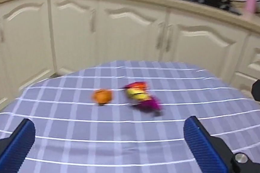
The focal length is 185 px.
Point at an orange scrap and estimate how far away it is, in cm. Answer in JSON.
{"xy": [101, 96], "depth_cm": 30.5}
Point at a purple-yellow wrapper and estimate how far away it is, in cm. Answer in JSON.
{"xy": [141, 96], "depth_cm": 28.3}
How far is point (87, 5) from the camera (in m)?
1.03
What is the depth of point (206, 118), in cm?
27.2
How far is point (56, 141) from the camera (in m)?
0.23
